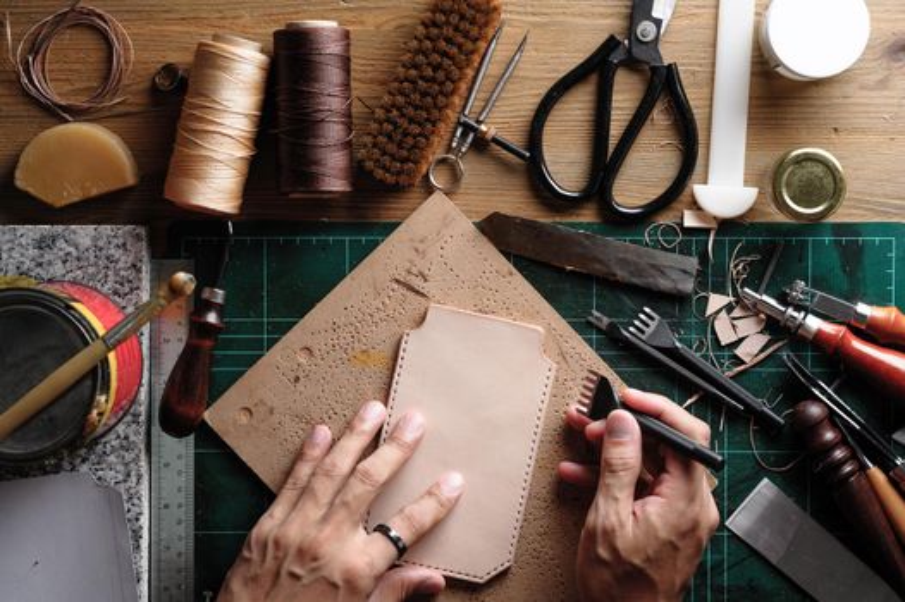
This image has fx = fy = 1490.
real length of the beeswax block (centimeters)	6.5
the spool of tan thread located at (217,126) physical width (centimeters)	4.2
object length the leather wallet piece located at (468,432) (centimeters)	14.4
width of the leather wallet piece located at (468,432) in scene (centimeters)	8.3
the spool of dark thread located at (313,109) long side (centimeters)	9.2
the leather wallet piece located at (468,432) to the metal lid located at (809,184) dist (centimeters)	23.3
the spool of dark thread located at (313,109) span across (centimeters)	3.9
